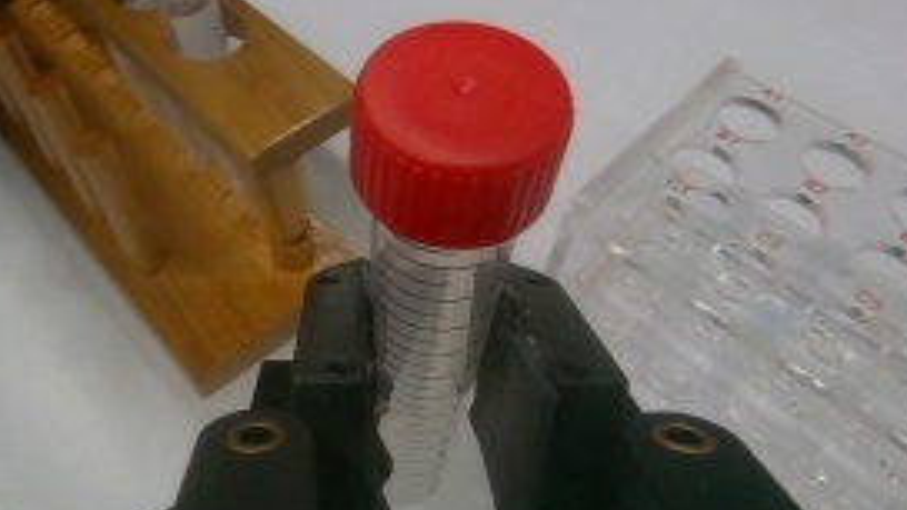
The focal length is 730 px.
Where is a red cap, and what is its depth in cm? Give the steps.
Pixel: (461, 98)
Edge pixels: (461, 25), (461, 248)
Size in the image = 248 - 25 = 223 px
Real size: about 2.1 cm
Depth = focal length * real size / size in the image = 730 * 2.1 / 223 = 6.9 cm
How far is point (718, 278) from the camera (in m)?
0.168
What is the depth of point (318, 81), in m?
0.184
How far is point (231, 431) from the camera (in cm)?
7.2
